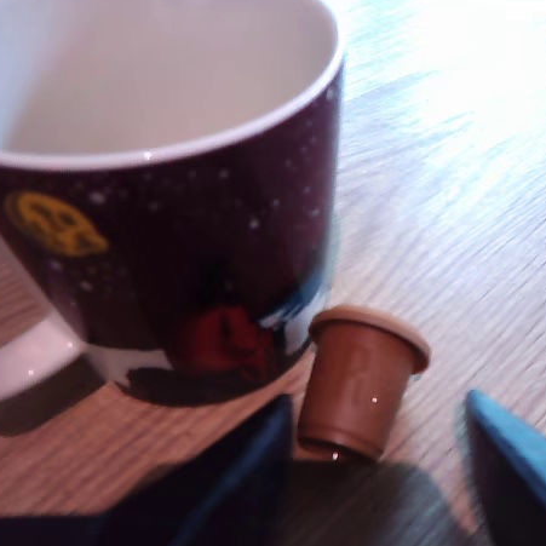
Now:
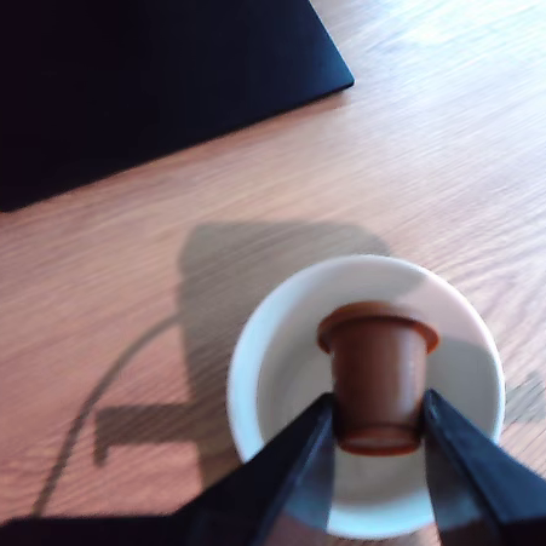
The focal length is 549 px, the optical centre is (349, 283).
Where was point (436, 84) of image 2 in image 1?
hidden
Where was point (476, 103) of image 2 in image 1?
[355, 49]
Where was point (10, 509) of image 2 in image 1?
out of view
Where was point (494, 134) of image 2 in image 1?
[377, 65]
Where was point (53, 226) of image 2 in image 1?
out of view
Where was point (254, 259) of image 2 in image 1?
hidden
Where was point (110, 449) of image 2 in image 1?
out of view
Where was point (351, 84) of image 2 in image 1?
hidden
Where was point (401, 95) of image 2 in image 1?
hidden
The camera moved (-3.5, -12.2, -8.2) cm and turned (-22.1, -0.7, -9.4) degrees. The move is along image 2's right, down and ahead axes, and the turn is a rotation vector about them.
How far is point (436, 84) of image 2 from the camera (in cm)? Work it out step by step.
In image 1: hidden, so can't triangulate
Depth by eye ~ 30.9 cm
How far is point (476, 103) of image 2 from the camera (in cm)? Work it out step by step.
In image 1: (355, 49)
Lens distortion: small
Without the rotation = (355, 49) rotated by (22.1, 0.7, 9.4) degrees = (435, -262)
Disparity in y = -262 - 103 = -365 px
Pixels from centre = -262 - 283 = -545 px
Depth = (focal length * move down - pixels from centre * move ahead) / disparity = (549 * (-12.2) - (-545) * (-8.2)) / (-365) = (-6697.8 - 4469) / (-365) = -11166.8 / (-365) = 30.6 cm
